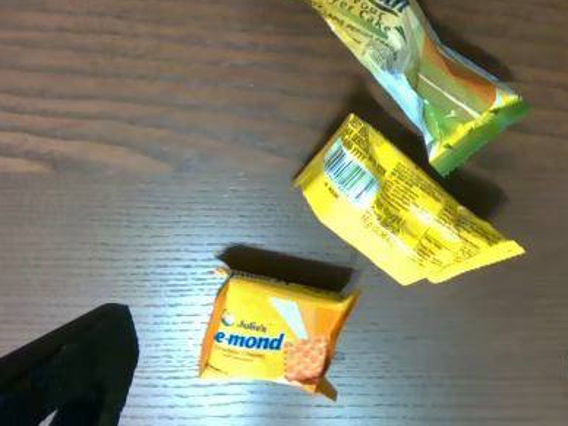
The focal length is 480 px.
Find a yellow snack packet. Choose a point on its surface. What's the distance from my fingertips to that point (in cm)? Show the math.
Where the fingertips would meet: pixel (345, 331), depth ≈ 9.5 cm
Yellow snack packet: pixel (378, 201), depth ≈ 22.4 cm
Forward = object depth - fingertip depth = 22.4 - 9.5 = 12.9 cm
Right of the fingertips ≈ 1.4 cm
Down from the fingertips ≈ -1.6 cm
Straight-line distance = √(forward² + right² + down²) = √(12.9² + 1.4² + (-1.6)²) = 13.1 cm
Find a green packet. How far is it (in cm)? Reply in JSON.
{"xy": [456, 101], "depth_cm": 21.8}
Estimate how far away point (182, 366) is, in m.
0.258
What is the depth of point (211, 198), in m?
0.247
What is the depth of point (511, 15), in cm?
24.9
